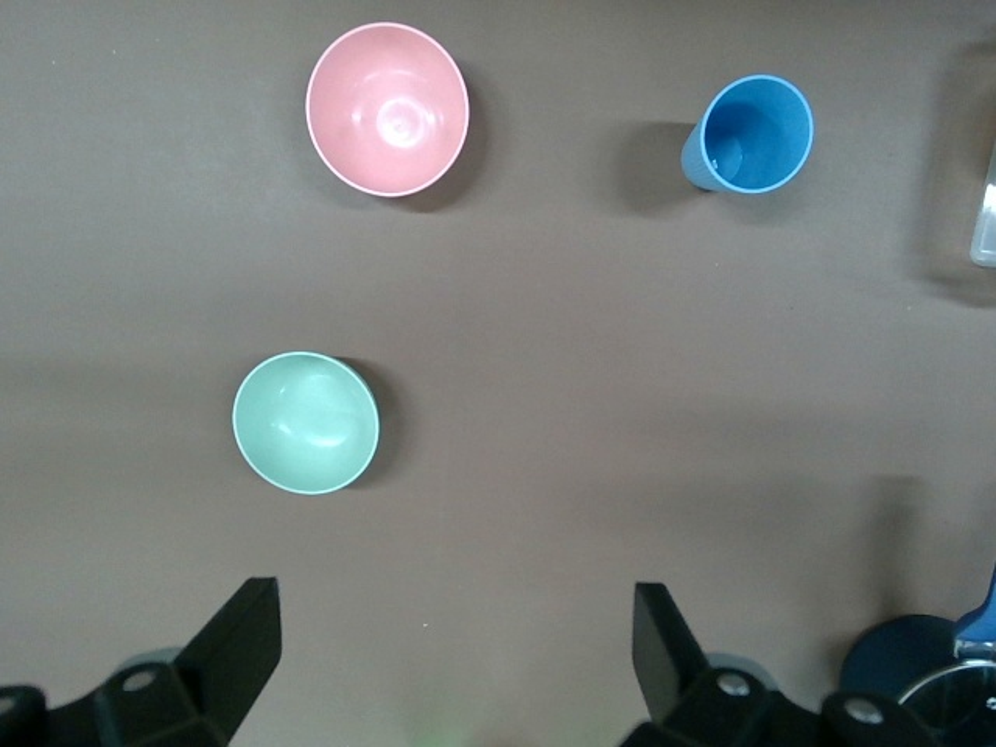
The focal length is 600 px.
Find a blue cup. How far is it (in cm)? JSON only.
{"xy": [749, 143], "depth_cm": 52.8}
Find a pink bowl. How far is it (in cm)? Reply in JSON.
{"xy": [389, 108], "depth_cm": 53.3}
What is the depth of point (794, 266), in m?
0.561
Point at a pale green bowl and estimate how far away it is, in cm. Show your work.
Pixel: (305, 424)
Edge pixels: (234, 423), (378, 423)
Apparent size = 378 - 234 = 144 px
Actual size ≈ 13.3 cm
Depth = focal length · actual size / apparent size = 600 · 13.3 / 144 = 55.4 cm
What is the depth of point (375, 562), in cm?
63.1
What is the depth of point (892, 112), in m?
0.533
